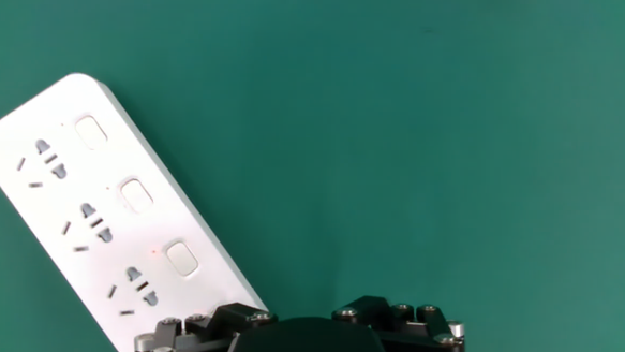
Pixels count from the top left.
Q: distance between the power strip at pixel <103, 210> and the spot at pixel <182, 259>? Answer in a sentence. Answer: The Euclidean distance from the power strip at pixel <103, 210> to the spot at pixel <182, 259> measures 0.050 metres.
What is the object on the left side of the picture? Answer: It is a white power strip.
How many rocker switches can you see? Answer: Three switches
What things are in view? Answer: A white power strip on a green surface, with part of my black gripper at the bottom edge.
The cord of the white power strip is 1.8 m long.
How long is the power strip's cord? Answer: The power strip's cord is 1.8 m long.
